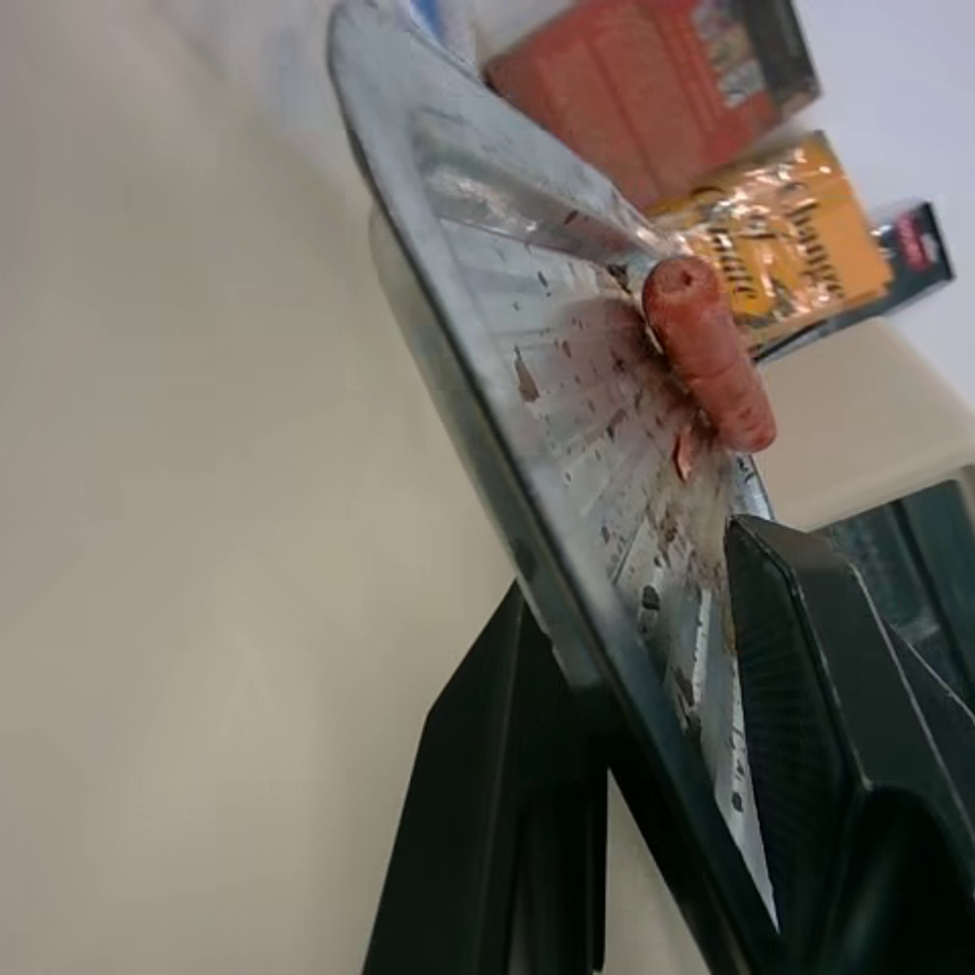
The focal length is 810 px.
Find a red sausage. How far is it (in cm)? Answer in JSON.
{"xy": [689, 313], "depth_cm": 13.1}
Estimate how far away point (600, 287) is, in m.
0.125
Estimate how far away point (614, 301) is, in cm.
12.7
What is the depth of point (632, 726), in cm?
6.5
